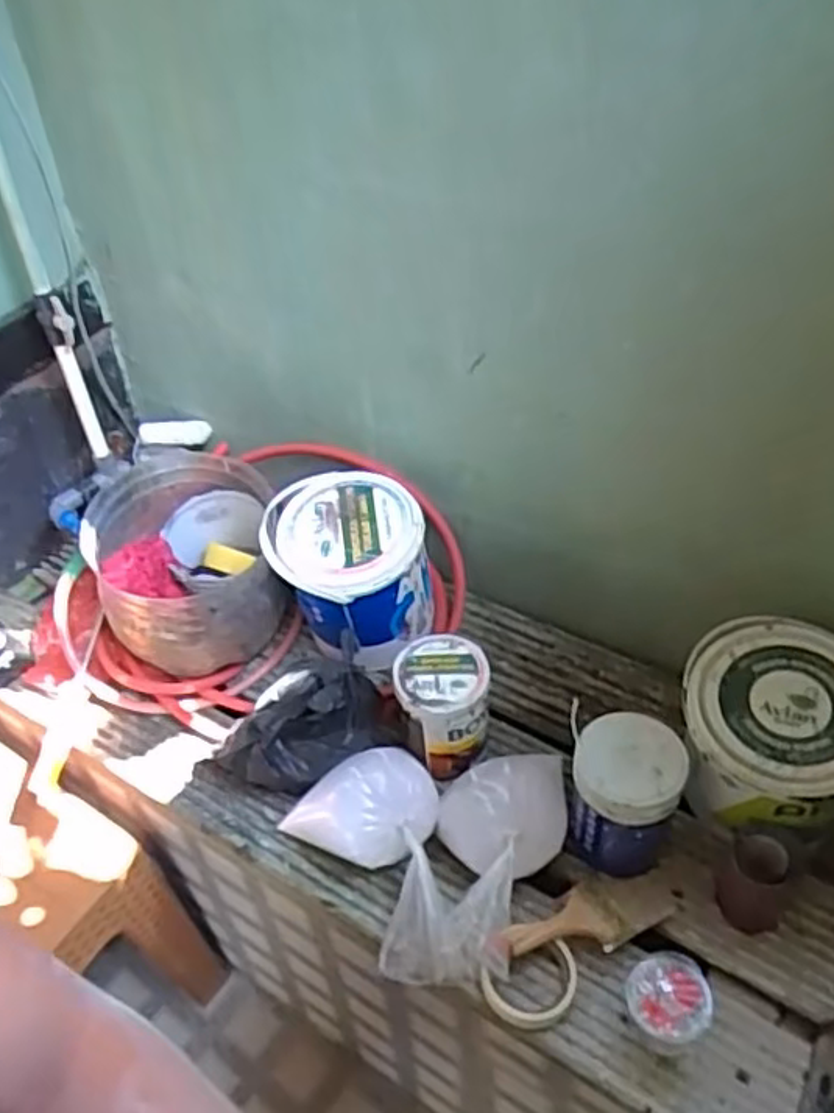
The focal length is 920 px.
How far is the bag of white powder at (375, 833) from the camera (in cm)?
99.0
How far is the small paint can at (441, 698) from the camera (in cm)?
110.4
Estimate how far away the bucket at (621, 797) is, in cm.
98.9
